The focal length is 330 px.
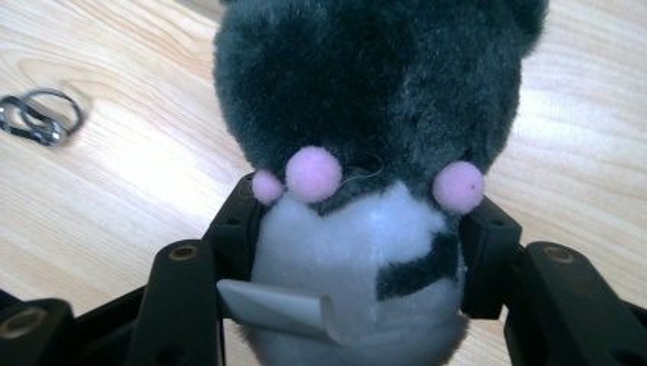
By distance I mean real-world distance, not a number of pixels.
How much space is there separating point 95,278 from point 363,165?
0.720 feet

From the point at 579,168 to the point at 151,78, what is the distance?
10.18 inches

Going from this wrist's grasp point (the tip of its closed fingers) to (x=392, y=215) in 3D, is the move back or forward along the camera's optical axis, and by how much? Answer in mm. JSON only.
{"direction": "back", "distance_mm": 44}

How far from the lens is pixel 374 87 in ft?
0.205

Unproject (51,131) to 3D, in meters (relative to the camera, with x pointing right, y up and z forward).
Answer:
(-0.164, 0.031, 0.199)

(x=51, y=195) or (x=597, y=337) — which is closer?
(x=597, y=337)

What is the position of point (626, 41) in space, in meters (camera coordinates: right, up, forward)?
(0.169, 0.079, 0.184)

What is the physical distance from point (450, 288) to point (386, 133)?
0.038 m

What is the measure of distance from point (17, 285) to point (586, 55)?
0.375 m

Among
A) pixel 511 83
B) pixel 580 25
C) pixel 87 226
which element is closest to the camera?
pixel 511 83

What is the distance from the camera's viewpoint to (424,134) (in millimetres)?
66

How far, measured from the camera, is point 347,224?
0.069 meters

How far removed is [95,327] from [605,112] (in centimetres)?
24.8

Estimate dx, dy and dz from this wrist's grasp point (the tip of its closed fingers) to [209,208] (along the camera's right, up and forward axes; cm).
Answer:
(-7.8, -0.9, 9.2)

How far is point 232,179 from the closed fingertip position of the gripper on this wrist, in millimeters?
111

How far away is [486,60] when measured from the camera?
0.210 feet

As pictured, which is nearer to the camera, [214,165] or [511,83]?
[511,83]

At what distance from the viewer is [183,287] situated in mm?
61

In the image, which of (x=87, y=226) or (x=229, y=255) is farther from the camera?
(x=87, y=226)

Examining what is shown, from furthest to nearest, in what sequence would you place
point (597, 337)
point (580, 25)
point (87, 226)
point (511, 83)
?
point (87, 226)
point (580, 25)
point (511, 83)
point (597, 337)

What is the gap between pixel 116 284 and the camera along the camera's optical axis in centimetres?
21.0

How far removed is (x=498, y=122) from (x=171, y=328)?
0.240 ft

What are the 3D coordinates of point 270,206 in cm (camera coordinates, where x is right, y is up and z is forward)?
(-1.3, -0.6, 8.1)

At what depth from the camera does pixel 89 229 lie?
210mm

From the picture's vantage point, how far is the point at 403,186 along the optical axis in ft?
0.230

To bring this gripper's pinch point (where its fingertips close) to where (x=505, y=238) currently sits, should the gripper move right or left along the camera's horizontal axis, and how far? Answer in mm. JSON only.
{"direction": "right", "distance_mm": 33}

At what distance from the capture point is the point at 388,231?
68mm
